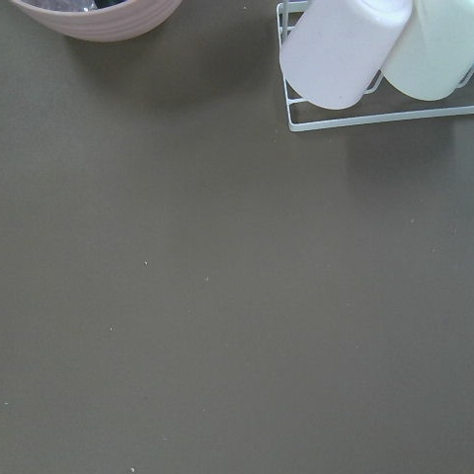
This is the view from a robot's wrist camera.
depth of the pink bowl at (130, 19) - 0.40 metres
